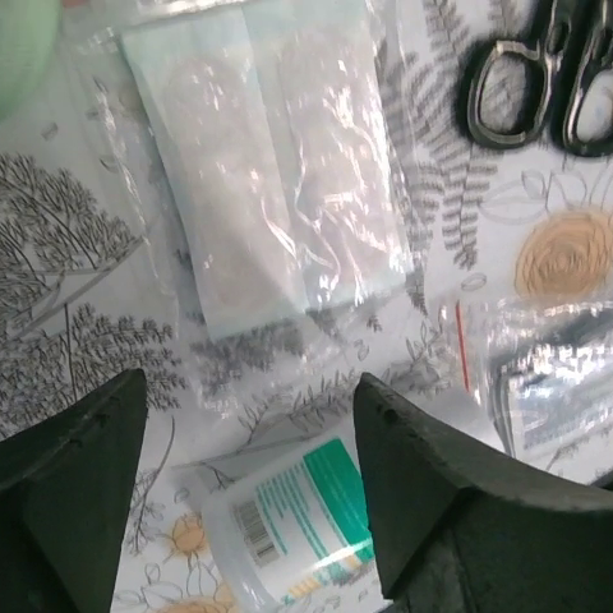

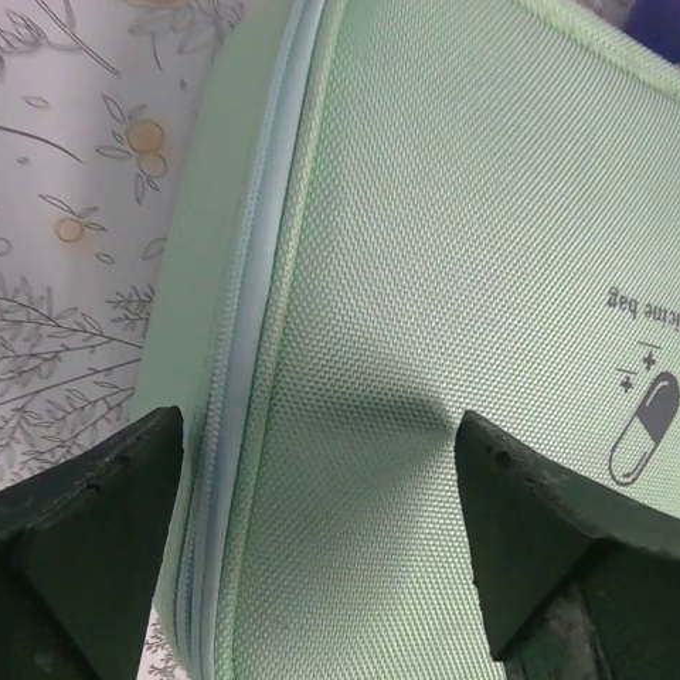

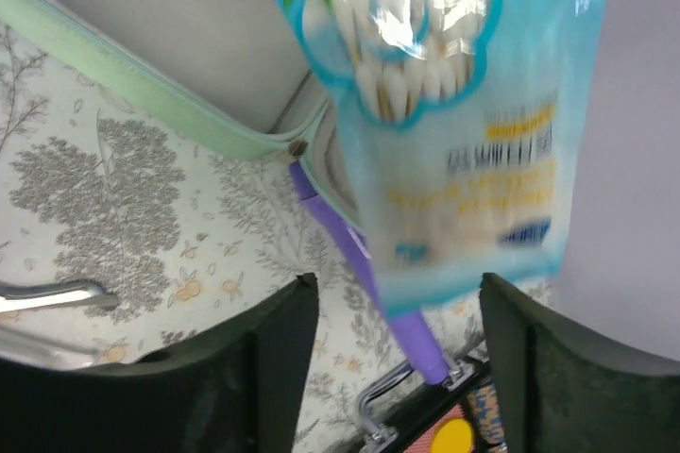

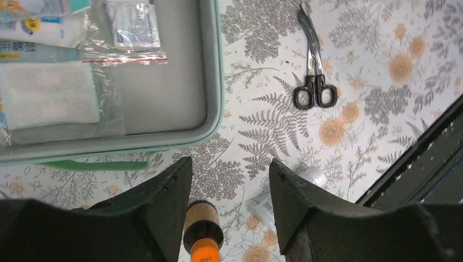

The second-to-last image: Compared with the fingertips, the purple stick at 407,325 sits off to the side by 0.007 metres to the right.
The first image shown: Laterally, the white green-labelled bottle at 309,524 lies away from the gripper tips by 0.019 metres to the right.
